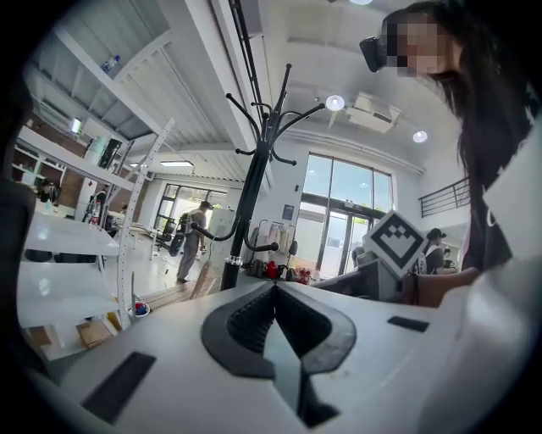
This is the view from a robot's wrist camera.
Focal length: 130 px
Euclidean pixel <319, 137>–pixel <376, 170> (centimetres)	265
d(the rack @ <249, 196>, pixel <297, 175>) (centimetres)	389
